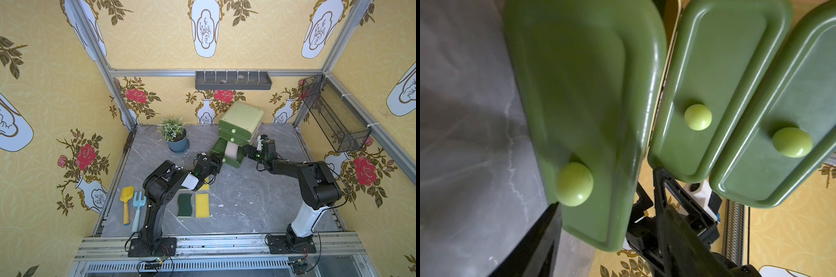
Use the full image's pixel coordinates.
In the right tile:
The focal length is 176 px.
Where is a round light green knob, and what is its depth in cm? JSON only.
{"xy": [574, 184], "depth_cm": 9.9}
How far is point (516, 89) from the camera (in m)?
0.096
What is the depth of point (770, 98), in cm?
14.4
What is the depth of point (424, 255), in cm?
7.0
